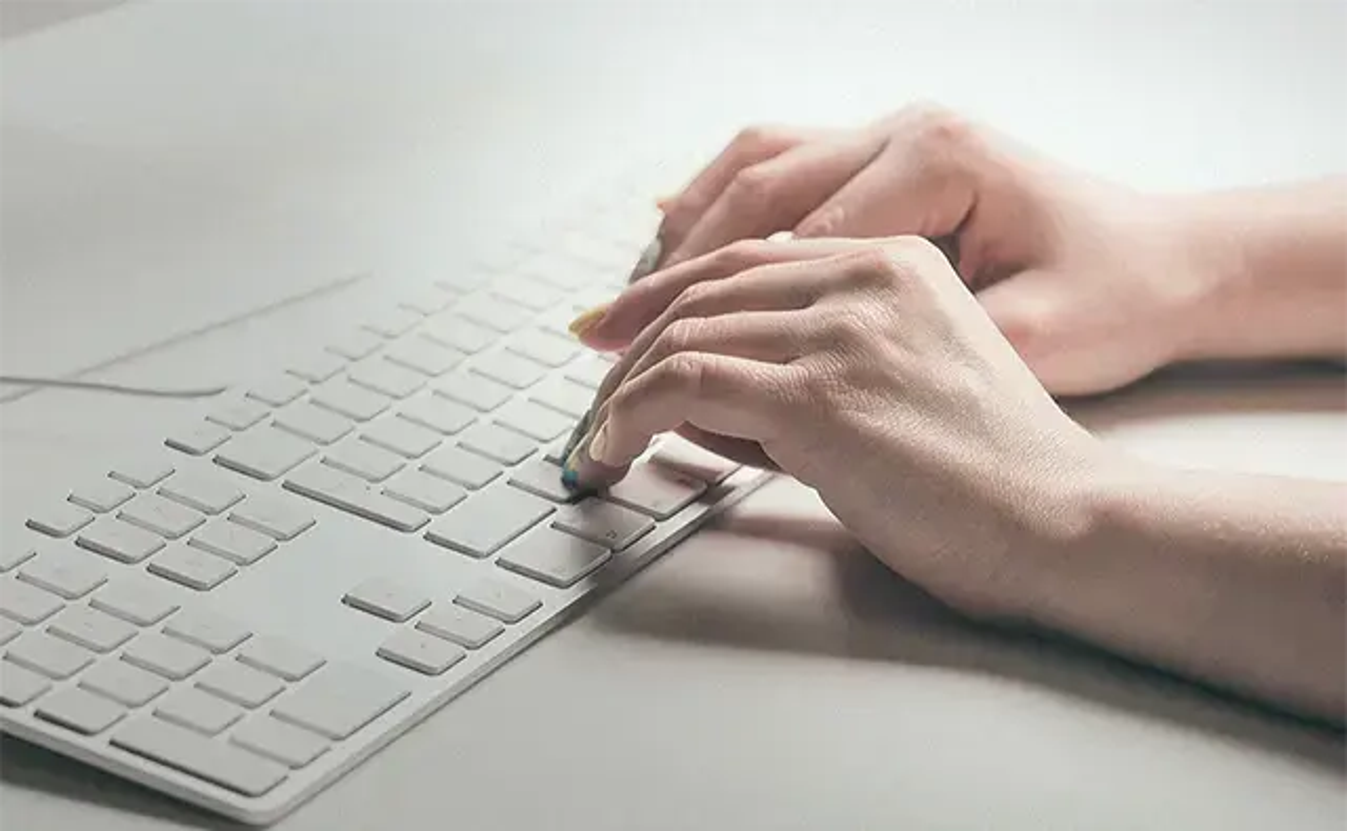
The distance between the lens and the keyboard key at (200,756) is 619 mm.
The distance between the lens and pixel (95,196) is 868 mm.
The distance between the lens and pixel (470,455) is 723 mm.
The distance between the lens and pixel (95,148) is 881 mm.
